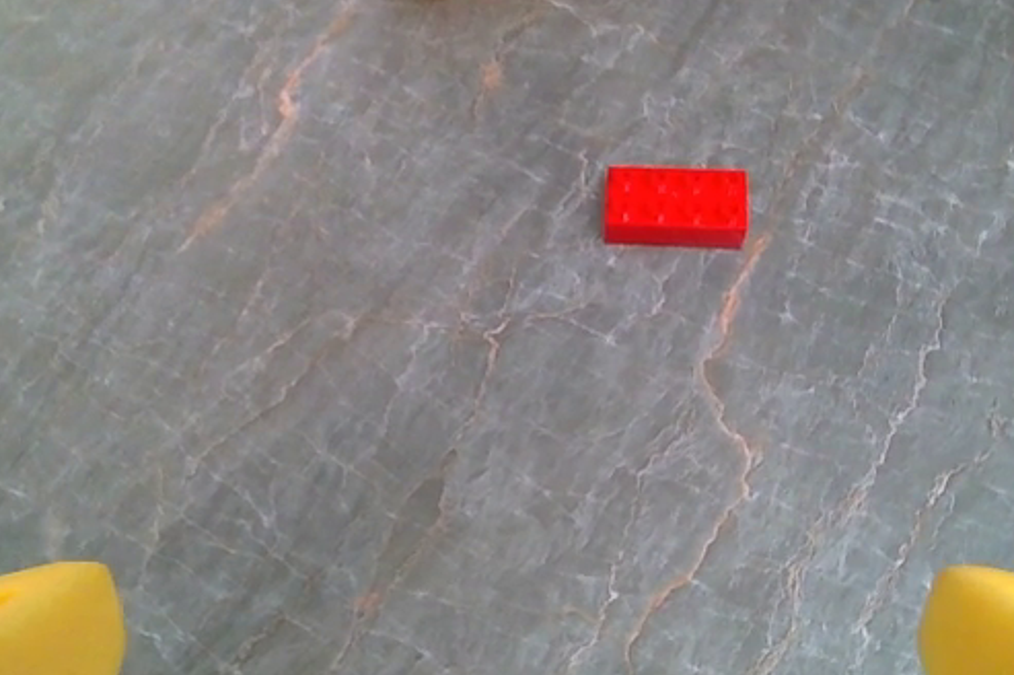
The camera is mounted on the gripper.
[request] Can I get the width of the small red studded plastic brick seen at (657, 206)? No need to be exact. Tell me briefly.
[reply] Maybe 4 cm.
[request] How much length does the small red studded plastic brick seen at (657, 206) have? No need to be exact. Answer in a sentence.
[reply] It's about 6 cm long.
